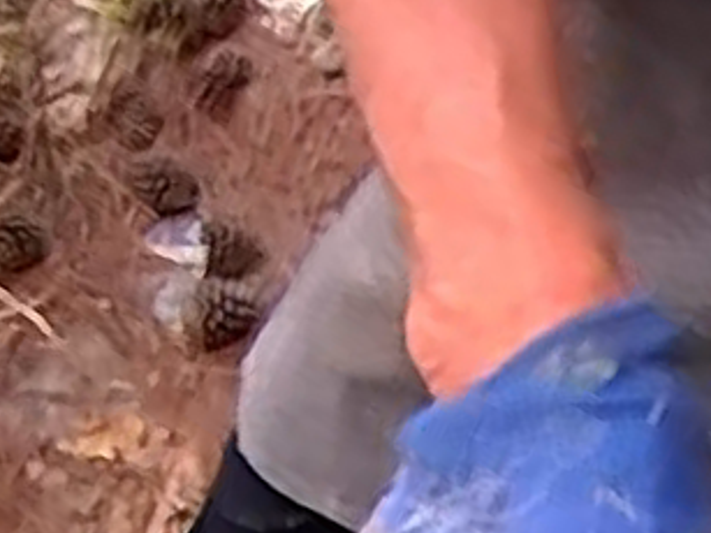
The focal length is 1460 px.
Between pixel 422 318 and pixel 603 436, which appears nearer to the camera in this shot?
pixel 603 436

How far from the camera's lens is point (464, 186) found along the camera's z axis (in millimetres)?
392

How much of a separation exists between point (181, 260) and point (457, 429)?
0.888 metres

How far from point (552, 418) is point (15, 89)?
105.8 cm

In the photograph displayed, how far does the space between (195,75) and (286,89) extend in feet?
0.294

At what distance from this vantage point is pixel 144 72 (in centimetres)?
141.4

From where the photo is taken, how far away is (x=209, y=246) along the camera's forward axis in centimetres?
127.1

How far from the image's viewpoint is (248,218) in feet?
4.256

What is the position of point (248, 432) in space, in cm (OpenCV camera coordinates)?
(-5.6, 8.7, 77.0)

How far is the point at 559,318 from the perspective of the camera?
1.244 ft

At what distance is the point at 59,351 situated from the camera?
3.812 feet

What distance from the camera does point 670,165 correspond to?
59.2 centimetres

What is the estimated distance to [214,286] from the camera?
123.7 centimetres

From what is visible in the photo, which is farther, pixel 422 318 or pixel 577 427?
pixel 422 318

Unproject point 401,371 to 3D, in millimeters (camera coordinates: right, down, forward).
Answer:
(19, 47, 658)

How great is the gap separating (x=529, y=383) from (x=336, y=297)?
299mm

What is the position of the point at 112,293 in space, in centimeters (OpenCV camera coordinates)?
(-20.3, 2.3, 120.8)

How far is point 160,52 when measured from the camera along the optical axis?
56.40 inches

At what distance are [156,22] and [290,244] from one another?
291 mm

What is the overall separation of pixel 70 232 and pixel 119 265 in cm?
5.3
